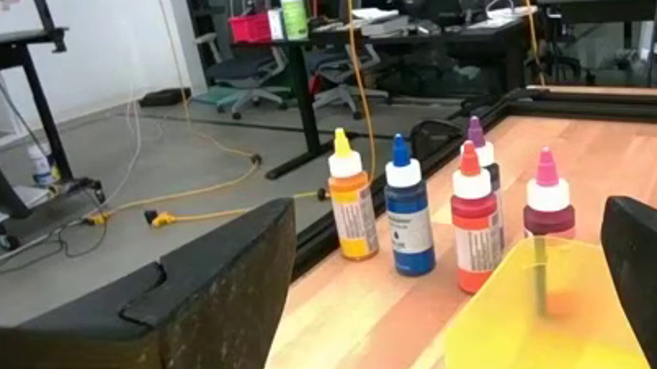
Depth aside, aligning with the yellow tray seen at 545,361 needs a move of 8.0cm right and 20.5cm down.
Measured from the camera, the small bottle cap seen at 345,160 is 47.7cm away.
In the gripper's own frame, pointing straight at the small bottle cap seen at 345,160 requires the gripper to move down.
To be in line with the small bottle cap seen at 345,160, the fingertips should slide 6.6cm left.
